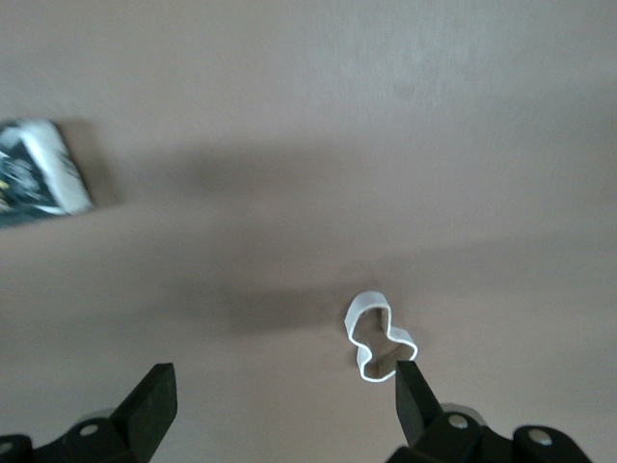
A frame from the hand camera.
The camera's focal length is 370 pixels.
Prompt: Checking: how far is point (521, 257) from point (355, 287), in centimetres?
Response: 10.5

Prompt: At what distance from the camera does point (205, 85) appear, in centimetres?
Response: 20.5

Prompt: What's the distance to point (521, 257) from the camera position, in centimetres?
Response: 23.1

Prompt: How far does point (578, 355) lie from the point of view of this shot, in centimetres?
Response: 25.1

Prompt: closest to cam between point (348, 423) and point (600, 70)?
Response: point (600, 70)

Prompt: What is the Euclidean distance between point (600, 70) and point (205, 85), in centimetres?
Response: 21.3

